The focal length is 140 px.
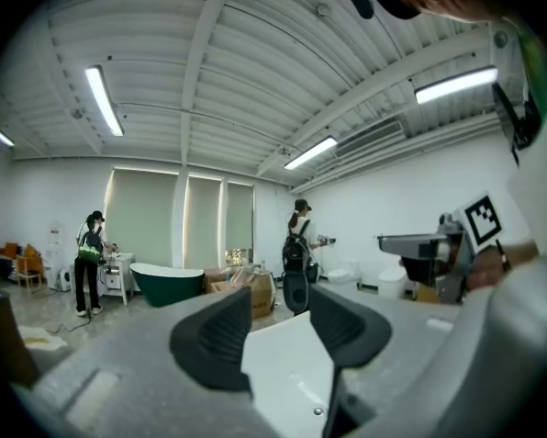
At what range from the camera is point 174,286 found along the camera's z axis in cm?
179.6

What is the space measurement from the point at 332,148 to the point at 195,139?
8.674 feet

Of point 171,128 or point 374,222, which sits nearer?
point 171,128

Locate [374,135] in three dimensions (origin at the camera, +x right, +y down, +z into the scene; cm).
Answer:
(171.7, -141.7, 181.7)

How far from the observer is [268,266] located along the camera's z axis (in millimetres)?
3495

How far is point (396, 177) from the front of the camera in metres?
2.051

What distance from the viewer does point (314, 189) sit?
151.39 inches

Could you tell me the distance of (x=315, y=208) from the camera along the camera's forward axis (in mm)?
3780

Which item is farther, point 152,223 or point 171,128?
point 152,223

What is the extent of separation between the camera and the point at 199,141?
87.51 inches

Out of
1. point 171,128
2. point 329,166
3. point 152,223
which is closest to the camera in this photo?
point 171,128

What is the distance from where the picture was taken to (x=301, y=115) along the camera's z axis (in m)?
1.765

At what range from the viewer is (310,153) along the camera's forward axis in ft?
7.376

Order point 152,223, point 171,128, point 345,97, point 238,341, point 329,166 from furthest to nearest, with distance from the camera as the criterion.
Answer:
point 329,166 → point 152,223 → point 171,128 → point 345,97 → point 238,341

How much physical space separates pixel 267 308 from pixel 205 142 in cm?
302.5

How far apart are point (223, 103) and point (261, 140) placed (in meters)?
1.007

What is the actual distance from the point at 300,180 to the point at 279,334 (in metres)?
3.822

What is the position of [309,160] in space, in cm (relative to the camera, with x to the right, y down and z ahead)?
(84.6, -137.6, 303.7)

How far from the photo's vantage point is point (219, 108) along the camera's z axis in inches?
61.85

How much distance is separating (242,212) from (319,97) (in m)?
2.825

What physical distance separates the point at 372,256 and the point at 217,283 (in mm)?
2879

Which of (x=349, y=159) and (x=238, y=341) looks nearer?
(x=238, y=341)

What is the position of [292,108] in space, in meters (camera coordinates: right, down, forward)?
(0.263, -1.562, 1.645)
